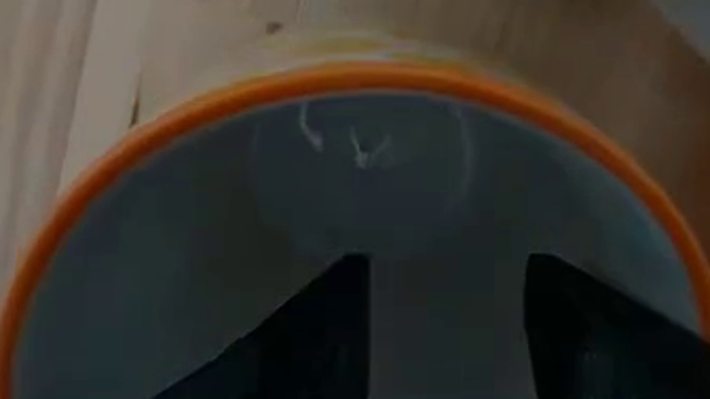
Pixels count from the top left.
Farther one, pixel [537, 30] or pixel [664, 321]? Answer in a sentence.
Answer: When pixel [537, 30] and pixel [664, 321] are compared by camera distance, the farther is pixel [537, 30].
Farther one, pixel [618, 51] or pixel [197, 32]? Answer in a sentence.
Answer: When pixel [618, 51] and pixel [197, 32] are compared by camera distance, the farther is pixel [197, 32].
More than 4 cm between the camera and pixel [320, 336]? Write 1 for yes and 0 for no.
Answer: 1
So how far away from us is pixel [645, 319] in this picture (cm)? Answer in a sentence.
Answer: From the look of it, pixel [645, 319] is 8.0 cm from the camera.
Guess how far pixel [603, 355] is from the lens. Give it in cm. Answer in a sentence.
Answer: The z-distance from the camera to pixel [603, 355] is 7.7 cm.
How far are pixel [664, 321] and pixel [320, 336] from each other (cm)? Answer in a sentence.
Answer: Pixel [664, 321] and pixel [320, 336] sit about 4.0 cm from each other.
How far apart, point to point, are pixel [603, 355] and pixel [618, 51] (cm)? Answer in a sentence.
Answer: Between pixel [603, 355] and pixel [618, 51], the distance is 13.6 cm.
